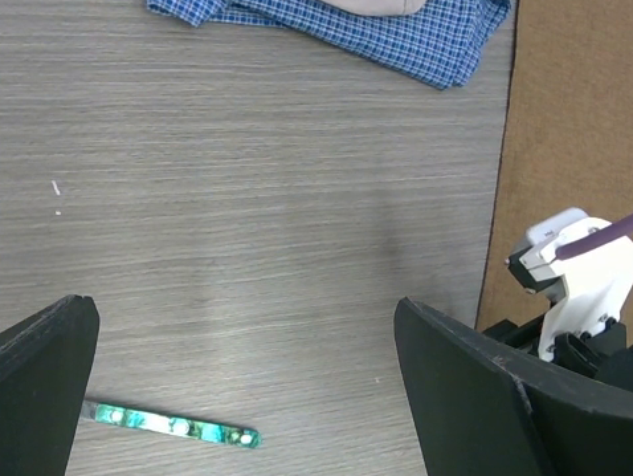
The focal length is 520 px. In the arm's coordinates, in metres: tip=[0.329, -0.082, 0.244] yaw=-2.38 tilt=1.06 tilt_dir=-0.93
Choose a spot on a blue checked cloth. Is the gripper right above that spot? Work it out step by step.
Blue checked cloth: at (433, 44)
Going straight down, the gripper lands at: (176, 323)
Error right in the image ≈ 0.197 m
Error up in the image ≈ 0.224 m
Image right, in the arm's axes = (cos(yaw), sin(yaw)) = (cos(-2.38), sin(-2.38)) = (-0.724, -0.690)
Image up, in the arm's axes = (-sin(yaw), cos(yaw)) = (0.690, -0.724)
Move = error right × image right + error up × image up = 0.197 × (-0.724, -0.690) + 0.224 × (0.690, -0.724) = (0.012, -0.298) m
Target = tip + move = (0.329, -0.082) + (0.012, -0.298) = (0.341, -0.380) m
Length of the move = √(0.012² + (-0.298)²) = 0.298 m
Lined up (within 0.02 m)? 0.298 ≥ 0.02, so no
